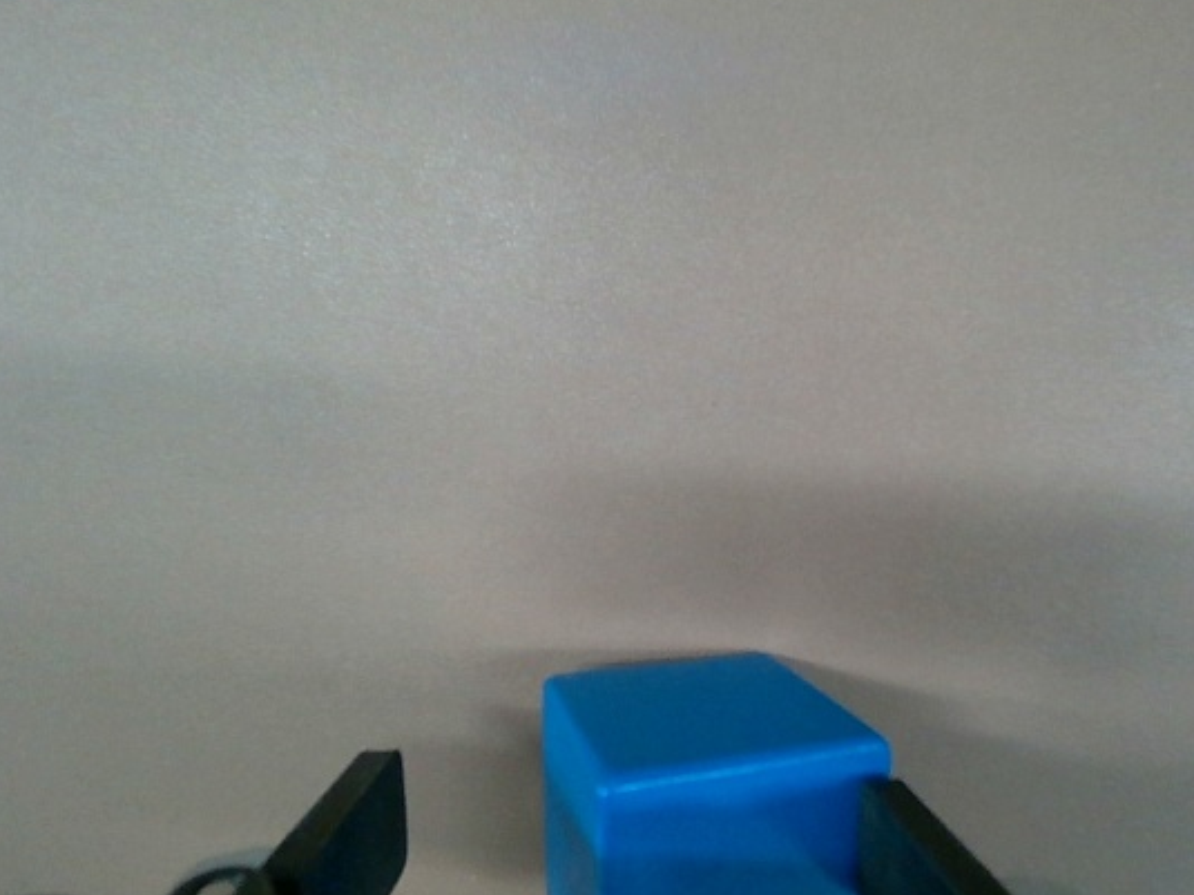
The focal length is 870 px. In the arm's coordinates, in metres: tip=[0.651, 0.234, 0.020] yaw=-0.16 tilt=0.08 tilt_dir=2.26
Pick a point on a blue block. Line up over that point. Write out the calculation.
Blue block: pixel (704, 777)
Going straight down, the gripper lands at: (645, 784)
Error right in the image ≈ 0.013 m
Error up in the image ≈ 0.014 m
Image right, in the arm's axes = (cos(yaw), sin(yaw)) = (cos(-0.16), sin(-0.16)) = (0.987, -0.159)
Image up, in the arm's axes = (-sin(yaw), cos(yaw)) = (0.159, 0.987)
Move = error right × image right + error up × image up = 0.013 × (0.987, -0.159) + 0.014 × (0.159, 0.987) = (0.015, 0.012) m
New position = tip + move = (0.651, 0.234) + (0.015, 0.012) = (0.666, 0.246) m
Distance to move = √(0.015² + 0.012²) = 0.019 m
Already lined up (within 0.02 m)? 0.019 < 0.02, so yes
